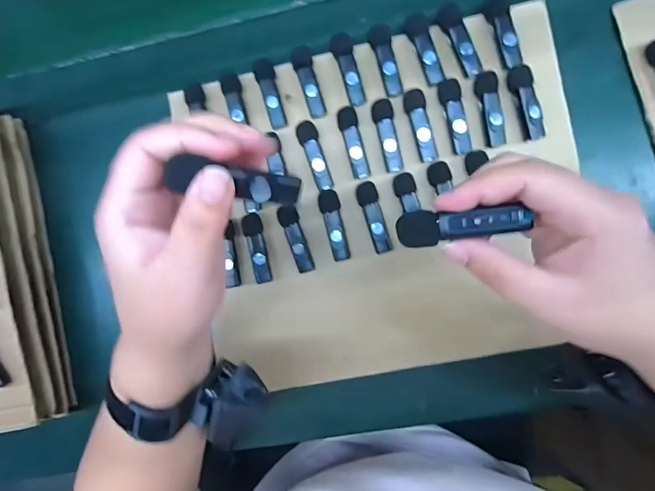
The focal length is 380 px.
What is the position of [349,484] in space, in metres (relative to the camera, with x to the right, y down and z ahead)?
(0.016, 0.183, 0.297)

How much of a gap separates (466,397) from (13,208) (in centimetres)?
45.2

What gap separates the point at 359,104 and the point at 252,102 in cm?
9.9

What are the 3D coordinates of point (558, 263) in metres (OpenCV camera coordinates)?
(0.110, 0.008, 0.192)

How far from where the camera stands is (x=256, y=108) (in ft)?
1.141

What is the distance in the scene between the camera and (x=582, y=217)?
0.583 feet

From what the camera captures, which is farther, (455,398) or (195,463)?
(455,398)

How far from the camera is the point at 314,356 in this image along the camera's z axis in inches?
14.38

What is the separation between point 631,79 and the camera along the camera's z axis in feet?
1.143

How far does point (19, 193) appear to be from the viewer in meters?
0.338

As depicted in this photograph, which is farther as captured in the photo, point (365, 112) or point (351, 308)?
point (351, 308)

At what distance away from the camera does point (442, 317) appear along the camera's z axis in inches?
14.85

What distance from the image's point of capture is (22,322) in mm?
320

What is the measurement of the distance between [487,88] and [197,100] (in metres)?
0.260

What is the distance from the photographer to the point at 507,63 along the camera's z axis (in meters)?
0.341

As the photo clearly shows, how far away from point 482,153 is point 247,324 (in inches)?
10.07

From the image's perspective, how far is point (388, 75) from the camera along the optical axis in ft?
1.125

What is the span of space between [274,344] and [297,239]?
0.100 metres

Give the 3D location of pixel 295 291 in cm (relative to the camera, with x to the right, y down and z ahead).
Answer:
(-3.2, 4.5, 36.6)

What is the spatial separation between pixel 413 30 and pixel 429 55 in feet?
0.094

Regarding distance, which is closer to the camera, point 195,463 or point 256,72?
point 195,463
